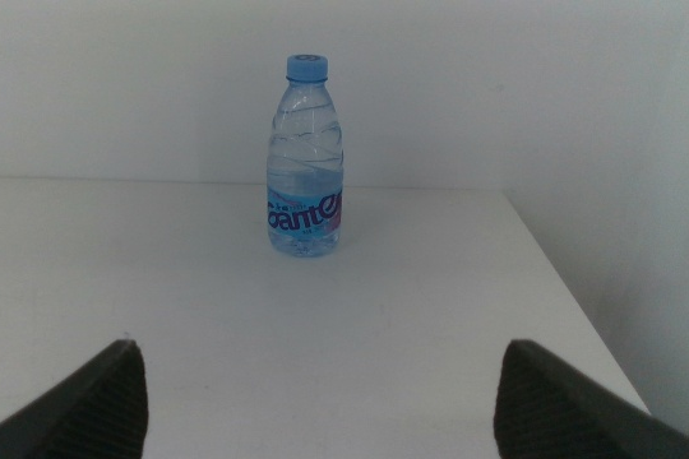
Only counting the approach direction, the bottle at (x=305, y=160) is forward of the fingertip plane by 0.366 m.
